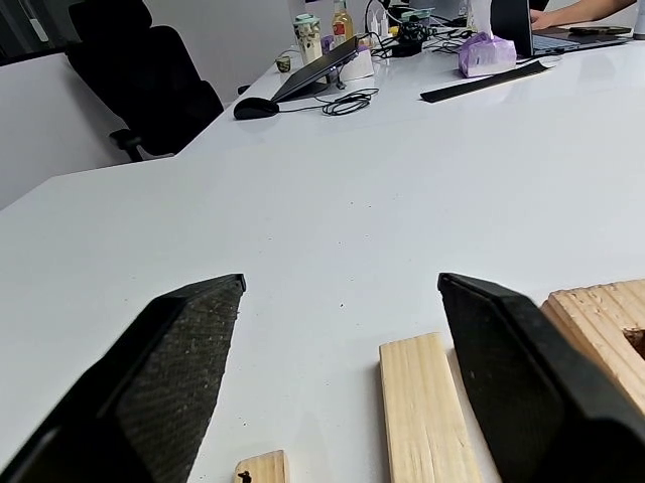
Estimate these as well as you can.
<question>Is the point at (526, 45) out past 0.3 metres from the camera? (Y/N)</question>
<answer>Y</answer>
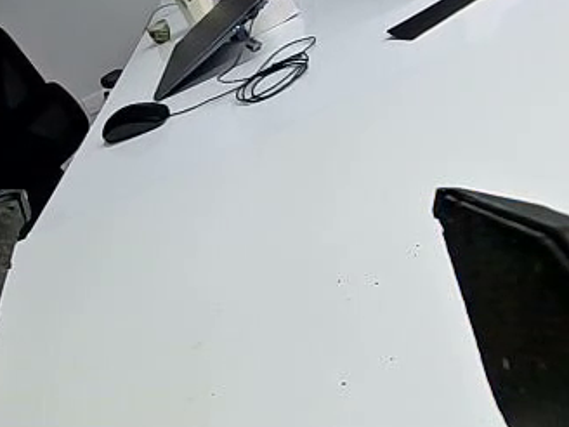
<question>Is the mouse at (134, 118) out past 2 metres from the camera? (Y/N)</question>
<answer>N</answer>
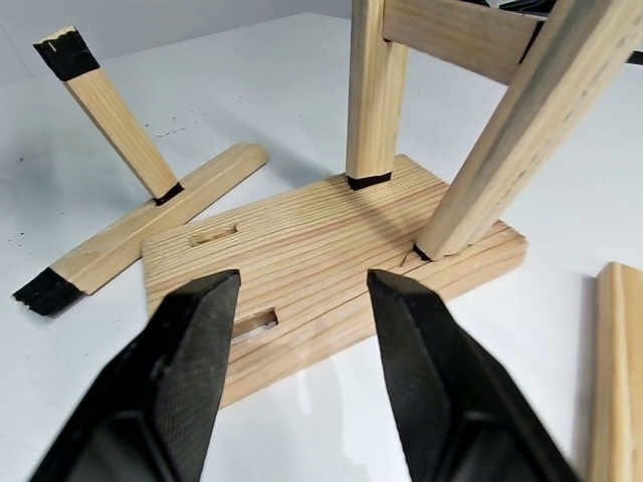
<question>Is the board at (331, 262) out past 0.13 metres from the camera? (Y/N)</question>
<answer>Y</answer>
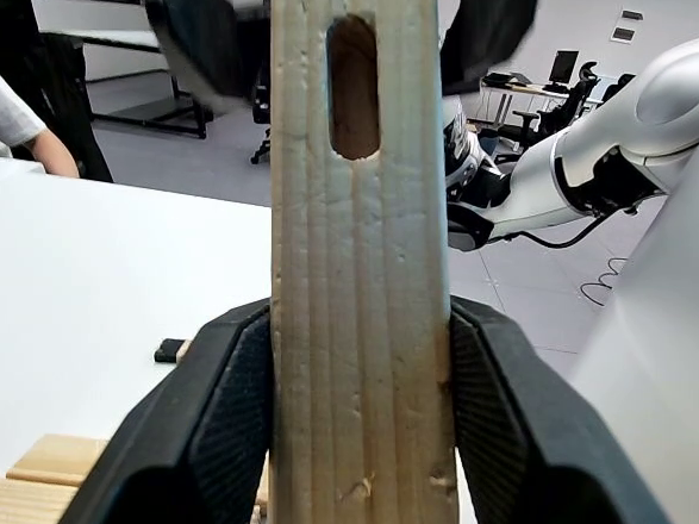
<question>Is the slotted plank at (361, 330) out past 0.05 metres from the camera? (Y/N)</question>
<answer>Y</answer>
